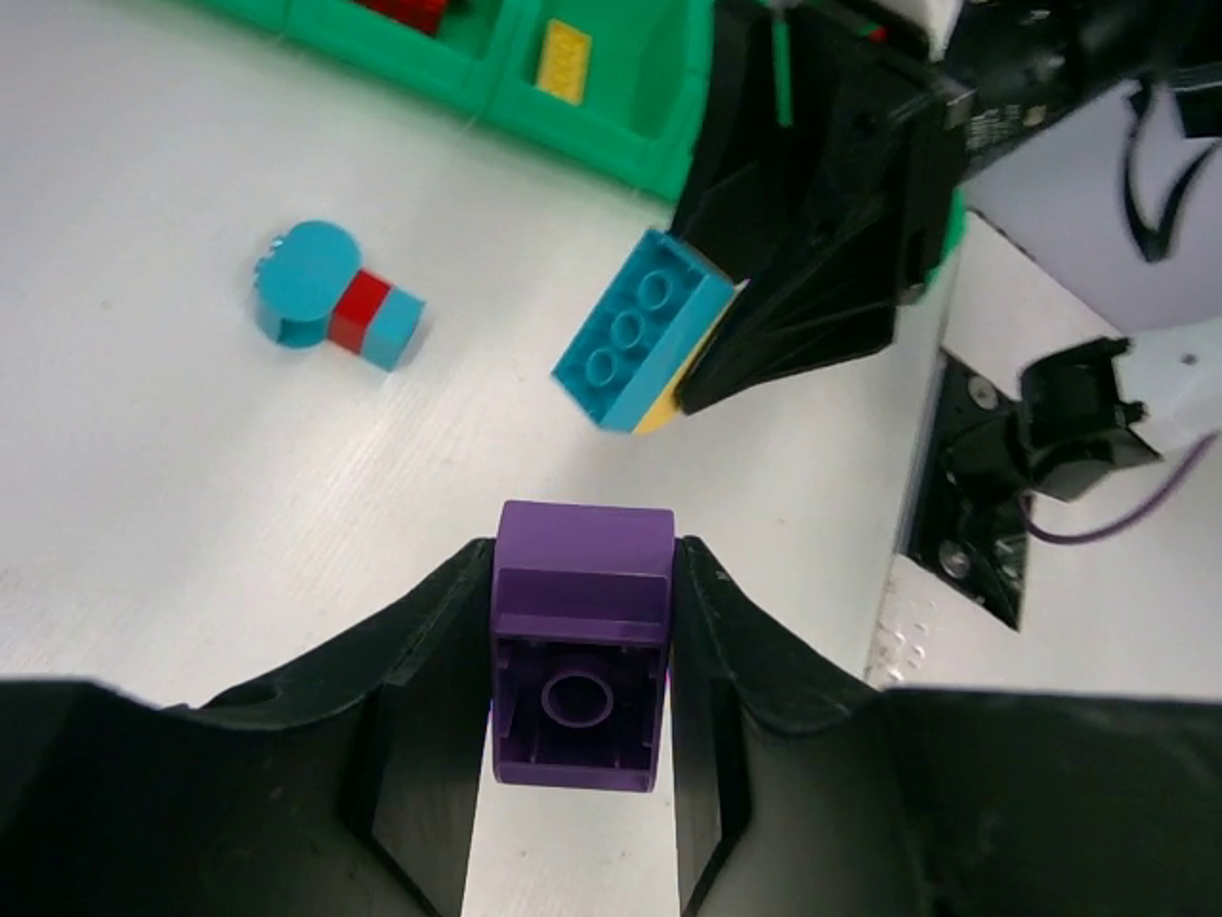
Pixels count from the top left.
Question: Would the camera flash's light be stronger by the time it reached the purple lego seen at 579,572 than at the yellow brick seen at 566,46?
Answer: Yes.

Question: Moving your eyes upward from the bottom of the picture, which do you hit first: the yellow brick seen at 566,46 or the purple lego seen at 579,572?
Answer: The purple lego.

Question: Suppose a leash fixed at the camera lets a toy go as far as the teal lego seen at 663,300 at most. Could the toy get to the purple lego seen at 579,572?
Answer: Yes.

